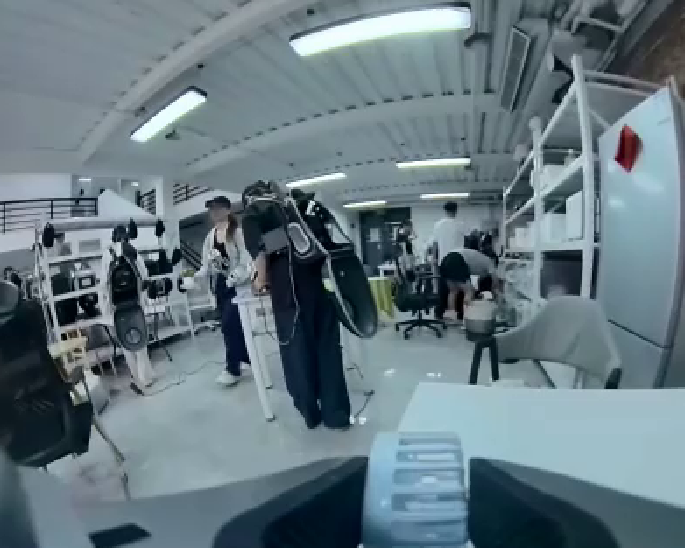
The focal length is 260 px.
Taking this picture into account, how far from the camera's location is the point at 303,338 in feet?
4.327

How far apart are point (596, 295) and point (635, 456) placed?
43.61 inches

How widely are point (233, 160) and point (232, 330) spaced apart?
3.328 meters

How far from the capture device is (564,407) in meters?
0.254

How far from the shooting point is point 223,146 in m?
4.229

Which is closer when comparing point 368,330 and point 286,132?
point 368,330

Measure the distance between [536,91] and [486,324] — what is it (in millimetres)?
2459

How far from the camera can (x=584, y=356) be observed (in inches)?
25.34

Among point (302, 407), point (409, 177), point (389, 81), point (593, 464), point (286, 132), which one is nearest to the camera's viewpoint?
point (593, 464)

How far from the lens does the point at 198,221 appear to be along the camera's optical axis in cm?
588.6

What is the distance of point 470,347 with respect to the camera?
7.723 feet

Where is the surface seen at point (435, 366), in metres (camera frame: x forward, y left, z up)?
(2.044, -0.765, -0.782)

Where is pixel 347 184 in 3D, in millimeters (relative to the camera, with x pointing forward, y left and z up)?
(5014, -57, 1657)

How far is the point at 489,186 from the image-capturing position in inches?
165.47

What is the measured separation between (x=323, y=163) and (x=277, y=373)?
3891mm

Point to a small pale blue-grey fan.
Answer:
[416, 510]

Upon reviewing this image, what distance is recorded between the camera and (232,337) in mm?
2232

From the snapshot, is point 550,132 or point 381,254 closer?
point 550,132
